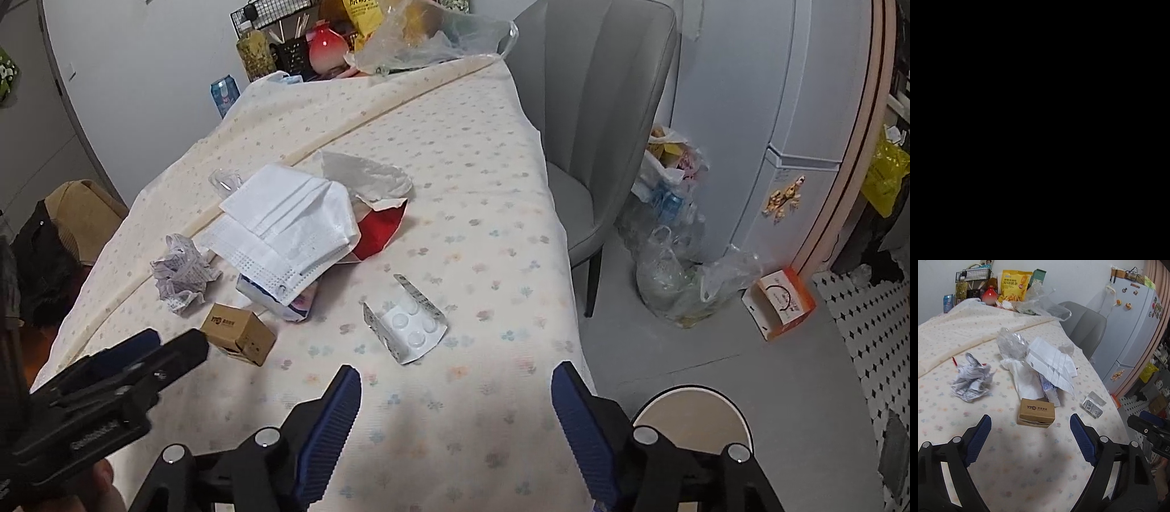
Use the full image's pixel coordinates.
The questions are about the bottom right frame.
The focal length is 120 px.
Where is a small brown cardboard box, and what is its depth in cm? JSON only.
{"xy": [1036, 412], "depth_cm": 14.9}
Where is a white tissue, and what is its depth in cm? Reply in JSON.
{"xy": [1025, 380], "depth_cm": 19.6}
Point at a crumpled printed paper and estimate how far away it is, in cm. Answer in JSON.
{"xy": [971, 378], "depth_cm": 14.2}
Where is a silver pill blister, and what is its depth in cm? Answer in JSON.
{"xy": [1093, 405], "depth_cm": 19.4}
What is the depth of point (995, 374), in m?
0.22
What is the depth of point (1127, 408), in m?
1.36
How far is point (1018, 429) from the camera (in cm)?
15.8
